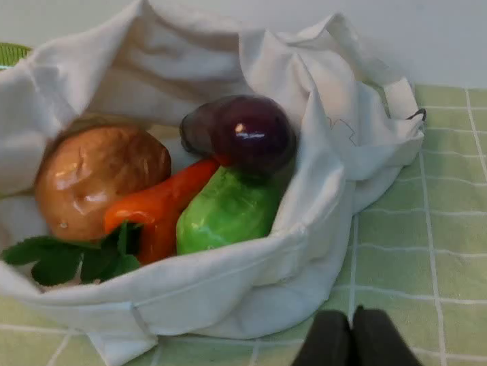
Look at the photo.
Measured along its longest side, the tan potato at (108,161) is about 0.080 m.
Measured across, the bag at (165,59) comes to 0.201 m.
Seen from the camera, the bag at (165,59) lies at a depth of 0.356 m.
